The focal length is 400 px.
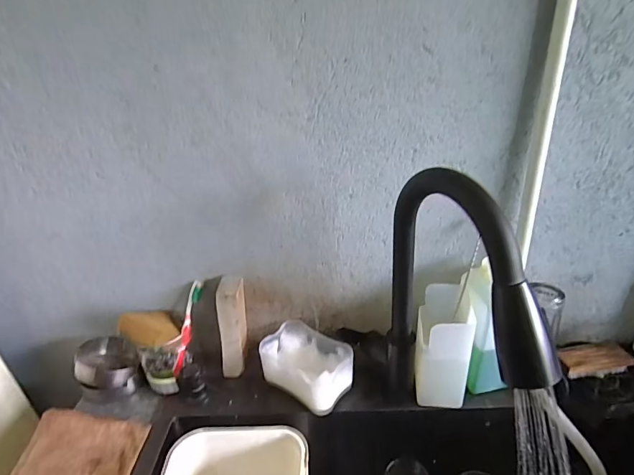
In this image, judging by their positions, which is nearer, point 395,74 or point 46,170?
point 395,74

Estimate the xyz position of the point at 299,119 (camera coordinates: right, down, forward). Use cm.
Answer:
(-2.3, -15.7, 53.9)

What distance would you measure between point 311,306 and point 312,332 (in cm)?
4.8

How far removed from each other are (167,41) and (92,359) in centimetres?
52.9

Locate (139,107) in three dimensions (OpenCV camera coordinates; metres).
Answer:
(-0.231, -0.170, 0.544)

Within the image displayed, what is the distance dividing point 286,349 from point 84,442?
0.307 metres

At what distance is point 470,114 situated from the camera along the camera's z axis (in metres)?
0.528

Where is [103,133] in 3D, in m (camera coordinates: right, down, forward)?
(-0.286, -0.141, 0.563)

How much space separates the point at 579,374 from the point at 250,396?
528mm

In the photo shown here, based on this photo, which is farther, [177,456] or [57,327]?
[57,327]

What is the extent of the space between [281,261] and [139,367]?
0.965ft

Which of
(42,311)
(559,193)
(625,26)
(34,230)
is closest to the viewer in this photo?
(625,26)

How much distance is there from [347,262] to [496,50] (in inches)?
14.13

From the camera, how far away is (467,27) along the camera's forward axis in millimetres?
480

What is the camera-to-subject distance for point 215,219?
2.025 ft

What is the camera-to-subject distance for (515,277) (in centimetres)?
34.2

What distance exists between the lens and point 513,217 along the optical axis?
594mm

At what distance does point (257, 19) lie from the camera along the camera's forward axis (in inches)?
19.12

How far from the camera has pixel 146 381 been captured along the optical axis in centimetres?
68.3

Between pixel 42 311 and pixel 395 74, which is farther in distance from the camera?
pixel 42 311

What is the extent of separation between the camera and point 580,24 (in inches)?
18.58

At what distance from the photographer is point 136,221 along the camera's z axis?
2.075 ft

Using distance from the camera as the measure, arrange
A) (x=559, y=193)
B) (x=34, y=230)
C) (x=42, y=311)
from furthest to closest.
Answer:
1. (x=42, y=311)
2. (x=34, y=230)
3. (x=559, y=193)
